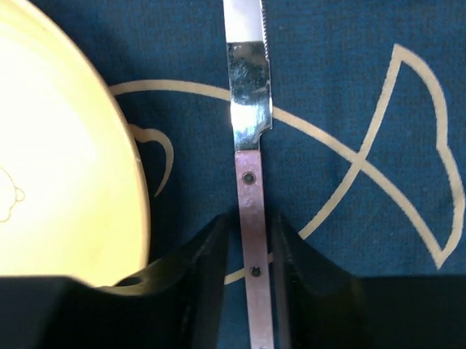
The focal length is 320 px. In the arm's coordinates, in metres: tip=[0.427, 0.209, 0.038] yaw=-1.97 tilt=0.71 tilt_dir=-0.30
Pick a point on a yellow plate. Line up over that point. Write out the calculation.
Yellow plate: at (75, 211)
Going straight down, the gripper lands at: (250, 220)
Offset right in the picture ≈ -0.086 m
Offset up in the picture ≈ 0.004 m
Picture right, in the arm's axes = (cos(yaw), sin(yaw)) = (cos(-1.97), sin(-1.97)) = (-0.389, -0.921)
Picture up, in the arm's axes = (-sin(yaw), cos(yaw)) = (0.921, -0.389)
Move = offset right * picture right + offset up * picture up = -0.086 * (-0.389, -0.921) + 0.004 * (0.921, -0.389) = (0.037, 0.078) m
Goal = tip + move = (0.427, 0.209) + (0.037, 0.078) = (0.464, 0.287) m
Length of the move = sqrt(0.037^2 + 0.078^2) = 0.086 m
Lined up before moving (within 0.02 m)? 0.086 >= 0.02, so no
